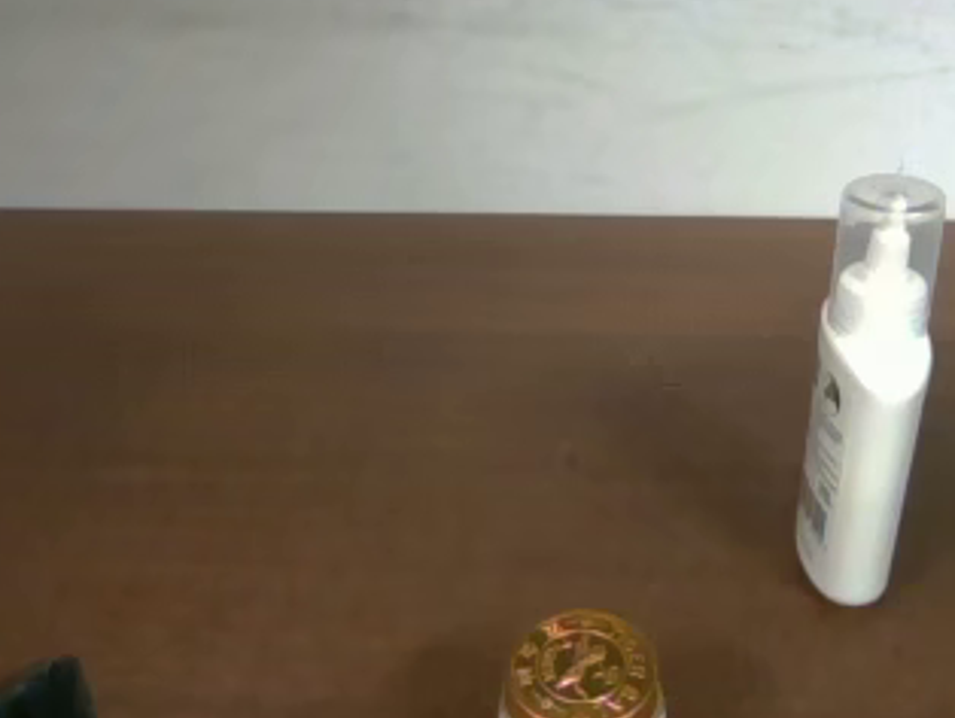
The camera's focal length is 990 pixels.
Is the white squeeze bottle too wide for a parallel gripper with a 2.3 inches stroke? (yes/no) no
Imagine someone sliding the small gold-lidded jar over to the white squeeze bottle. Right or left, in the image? right
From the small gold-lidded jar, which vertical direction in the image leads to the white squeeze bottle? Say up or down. up
